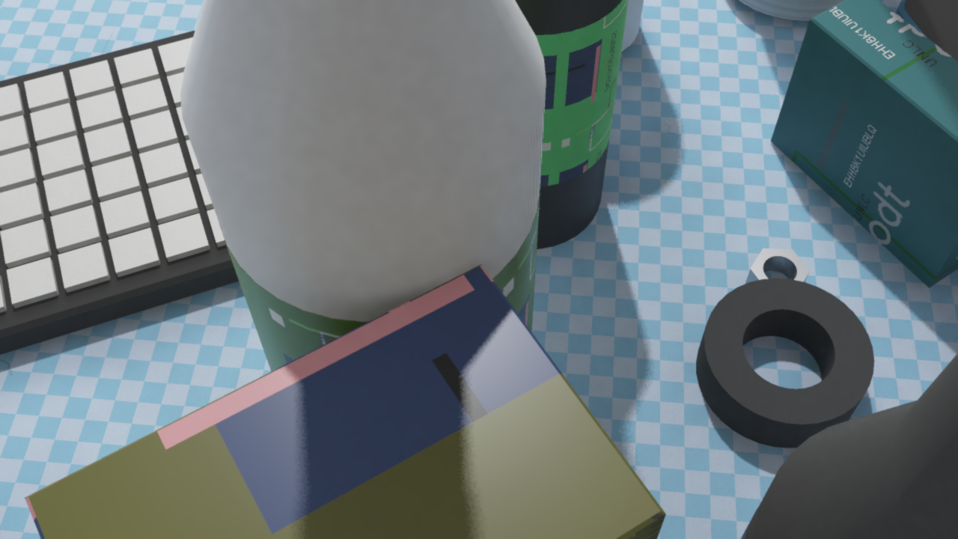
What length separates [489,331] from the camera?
0.221m

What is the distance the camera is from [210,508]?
201 millimetres

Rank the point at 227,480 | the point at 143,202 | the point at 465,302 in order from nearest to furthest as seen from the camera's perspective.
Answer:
the point at 227,480 → the point at 465,302 → the point at 143,202

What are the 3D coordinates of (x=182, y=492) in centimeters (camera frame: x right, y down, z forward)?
(-5.5, 4.2, 20.3)

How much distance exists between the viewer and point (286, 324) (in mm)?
248

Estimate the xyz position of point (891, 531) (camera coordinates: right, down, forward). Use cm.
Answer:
(7.1, 4.5, 18.6)

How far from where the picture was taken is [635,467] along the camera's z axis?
0.377m

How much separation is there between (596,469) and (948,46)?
1.166ft

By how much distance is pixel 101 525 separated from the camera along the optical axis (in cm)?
19.9

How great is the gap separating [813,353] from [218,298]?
0.225m

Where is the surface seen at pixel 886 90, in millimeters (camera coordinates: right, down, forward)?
(144, -63, 384)

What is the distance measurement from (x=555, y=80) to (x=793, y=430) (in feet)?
0.469

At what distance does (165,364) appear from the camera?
40.2cm

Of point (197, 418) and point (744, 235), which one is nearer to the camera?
point (197, 418)

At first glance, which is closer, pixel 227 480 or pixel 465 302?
pixel 227 480

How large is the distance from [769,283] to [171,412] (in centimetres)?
22.1

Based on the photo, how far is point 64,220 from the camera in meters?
0.418

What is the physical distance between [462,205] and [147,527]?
3.30 inches

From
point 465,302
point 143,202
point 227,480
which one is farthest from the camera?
point 143,202

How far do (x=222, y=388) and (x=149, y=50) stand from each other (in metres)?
0.163

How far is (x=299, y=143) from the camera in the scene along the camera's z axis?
0.650 feet

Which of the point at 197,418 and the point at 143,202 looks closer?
the point at 197,418

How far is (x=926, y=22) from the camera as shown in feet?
1.591
